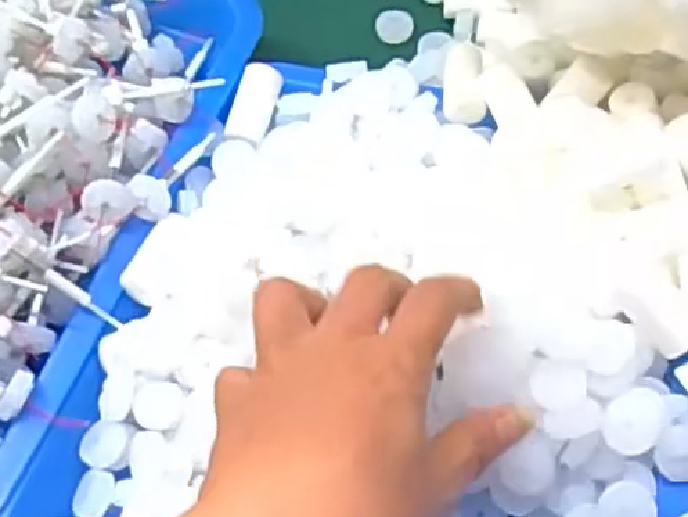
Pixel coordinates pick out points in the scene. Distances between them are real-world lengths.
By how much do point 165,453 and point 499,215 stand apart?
0.17 meters

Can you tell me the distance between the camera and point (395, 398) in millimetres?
295

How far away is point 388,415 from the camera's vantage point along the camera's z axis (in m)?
0.29

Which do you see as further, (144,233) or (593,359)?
(144,233)

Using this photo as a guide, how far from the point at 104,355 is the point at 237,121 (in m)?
0.14

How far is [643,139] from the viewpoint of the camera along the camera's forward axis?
403 millimetres

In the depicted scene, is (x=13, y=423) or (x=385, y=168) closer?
(x=13, y=423)

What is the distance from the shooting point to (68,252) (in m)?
0.43

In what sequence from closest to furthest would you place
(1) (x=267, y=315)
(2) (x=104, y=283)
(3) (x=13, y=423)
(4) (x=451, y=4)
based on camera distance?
(1) (x=267, y=315) → (3) (x=13, y=423) → (2) (x=104, y=283) → (4) (x=451, y=4)

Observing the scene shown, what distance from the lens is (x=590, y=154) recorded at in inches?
16.17

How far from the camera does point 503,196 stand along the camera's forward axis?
0.41 metres

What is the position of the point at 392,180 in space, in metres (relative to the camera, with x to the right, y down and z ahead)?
(0.023, -0.035, 0.434)

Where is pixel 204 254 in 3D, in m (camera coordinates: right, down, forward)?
(-0.061, -0.001, 0.416)

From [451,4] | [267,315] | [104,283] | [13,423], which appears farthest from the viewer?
[451,4]

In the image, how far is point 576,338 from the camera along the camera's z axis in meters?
0.35

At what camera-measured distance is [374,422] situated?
28.4 centimetres

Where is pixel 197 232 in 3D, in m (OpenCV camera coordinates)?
(-0.065, -0.011, 0.423)

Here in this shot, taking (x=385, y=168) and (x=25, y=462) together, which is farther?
(x=385, y=168)

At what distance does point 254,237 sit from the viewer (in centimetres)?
41.8

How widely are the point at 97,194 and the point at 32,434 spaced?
0.346 feet

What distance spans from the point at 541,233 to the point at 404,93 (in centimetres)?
11.1

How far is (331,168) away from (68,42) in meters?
0.13

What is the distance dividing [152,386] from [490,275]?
0.15 meters
